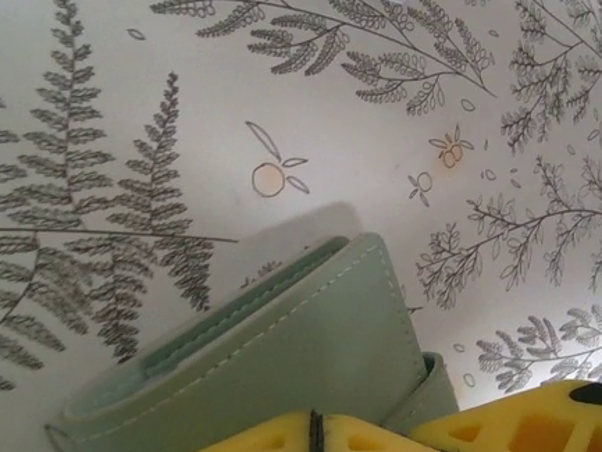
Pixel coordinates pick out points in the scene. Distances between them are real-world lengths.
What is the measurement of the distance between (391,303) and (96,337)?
0.213 feet

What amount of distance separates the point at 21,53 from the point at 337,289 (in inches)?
2.91

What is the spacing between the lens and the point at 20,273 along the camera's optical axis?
0.096m

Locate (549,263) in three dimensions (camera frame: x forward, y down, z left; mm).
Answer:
(193, 14, -90)

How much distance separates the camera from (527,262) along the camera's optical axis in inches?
7.28

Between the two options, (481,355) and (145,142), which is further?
(481,355)

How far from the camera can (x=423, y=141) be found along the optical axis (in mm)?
155

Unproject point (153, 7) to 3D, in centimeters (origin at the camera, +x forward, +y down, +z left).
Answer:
(10.9, -4.4, 2.9)

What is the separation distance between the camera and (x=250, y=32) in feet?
0.400

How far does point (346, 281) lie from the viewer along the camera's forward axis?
0.380 feet

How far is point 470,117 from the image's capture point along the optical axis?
16.6 cm

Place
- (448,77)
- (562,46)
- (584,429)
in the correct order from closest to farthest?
(584,429)
(448,77)
(562,46)

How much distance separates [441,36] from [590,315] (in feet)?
0.419

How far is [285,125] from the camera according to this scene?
12.8 centimetres

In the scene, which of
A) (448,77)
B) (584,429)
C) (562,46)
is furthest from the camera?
(562,46)

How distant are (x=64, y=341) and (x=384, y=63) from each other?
10.3cm

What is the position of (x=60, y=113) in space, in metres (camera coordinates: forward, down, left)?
(0.099, -0.021, 0.044)

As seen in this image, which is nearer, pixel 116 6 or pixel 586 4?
pixel 116 6

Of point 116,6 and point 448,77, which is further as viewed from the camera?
point 448,77

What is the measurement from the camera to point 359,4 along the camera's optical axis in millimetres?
140

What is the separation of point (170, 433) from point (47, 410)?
2.5 centimetres

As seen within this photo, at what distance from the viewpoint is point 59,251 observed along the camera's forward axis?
0.326 feet

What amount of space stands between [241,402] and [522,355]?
0.123 m
